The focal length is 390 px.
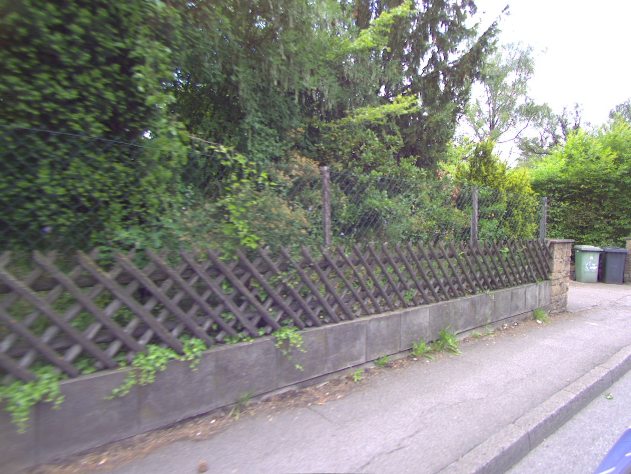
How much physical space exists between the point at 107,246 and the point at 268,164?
1978mm

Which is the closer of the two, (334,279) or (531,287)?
(334,279)

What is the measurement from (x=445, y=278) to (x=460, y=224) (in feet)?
5.84

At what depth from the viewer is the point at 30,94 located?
2231 mm

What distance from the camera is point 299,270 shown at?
327 cm

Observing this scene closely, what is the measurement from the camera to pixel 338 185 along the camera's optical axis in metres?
5.14

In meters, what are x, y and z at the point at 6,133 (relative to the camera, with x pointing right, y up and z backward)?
(-1.75, 0.56, -2.27)

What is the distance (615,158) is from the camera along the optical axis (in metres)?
11.5

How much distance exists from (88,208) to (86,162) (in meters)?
0.38

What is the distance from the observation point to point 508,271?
5.62 meters

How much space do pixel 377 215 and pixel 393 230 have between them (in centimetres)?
46

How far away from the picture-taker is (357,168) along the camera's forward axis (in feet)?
16.9

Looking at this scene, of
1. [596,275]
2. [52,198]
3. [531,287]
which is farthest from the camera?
[596,275]

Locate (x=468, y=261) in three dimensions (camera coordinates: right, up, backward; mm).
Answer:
(1955, -298, -4936)

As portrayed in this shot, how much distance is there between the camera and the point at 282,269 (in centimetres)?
314

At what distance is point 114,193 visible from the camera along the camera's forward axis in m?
2.86

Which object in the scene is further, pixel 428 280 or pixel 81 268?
pixel 428 280

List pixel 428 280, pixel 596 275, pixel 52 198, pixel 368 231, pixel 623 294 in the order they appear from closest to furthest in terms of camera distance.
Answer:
pixel 52 198 < pixel 428 280 < pixel 368 231 < pixel 623 294 < pixel 596 275

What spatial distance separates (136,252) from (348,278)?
250 centimetres

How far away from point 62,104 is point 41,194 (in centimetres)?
57

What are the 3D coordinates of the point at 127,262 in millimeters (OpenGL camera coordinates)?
(-1271, -165, -2699)

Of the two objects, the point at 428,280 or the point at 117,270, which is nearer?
the point at 117,270

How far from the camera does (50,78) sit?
2.34 metres
